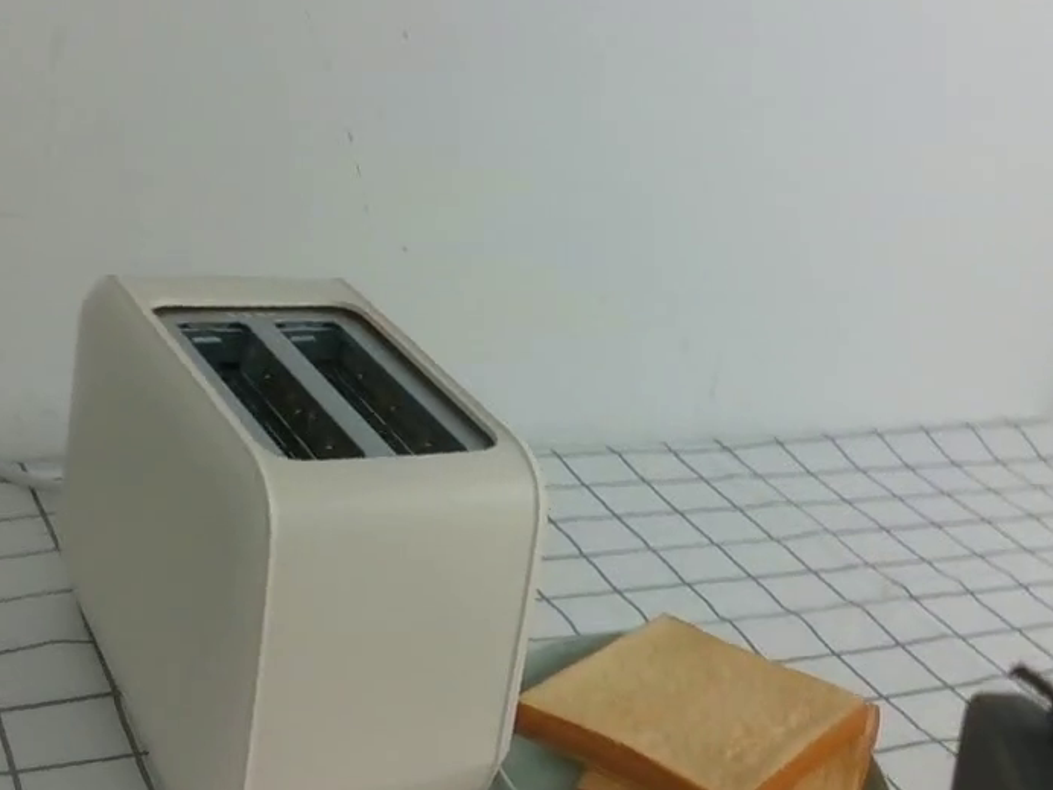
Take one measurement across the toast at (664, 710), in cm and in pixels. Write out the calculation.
Physical span: about 11.5 cm
Edges: (565, 669), (808, 771)
Span in the image = sqrt((808 - 565)^2 + (771 - 669)^2) = 264 px
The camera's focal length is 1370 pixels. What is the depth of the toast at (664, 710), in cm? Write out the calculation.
Distance from the camera = focal length * physical span / span in the image = 1370 * 11.5 / 264 = 59.7 cm
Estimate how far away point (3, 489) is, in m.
0.729
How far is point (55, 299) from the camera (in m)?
0.750
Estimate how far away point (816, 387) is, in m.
1.024
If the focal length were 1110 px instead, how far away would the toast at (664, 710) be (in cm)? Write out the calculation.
Distance from the camera = focal length * physical span / span in the image = 1110 * 11.5 / 264 = 48.4 cm
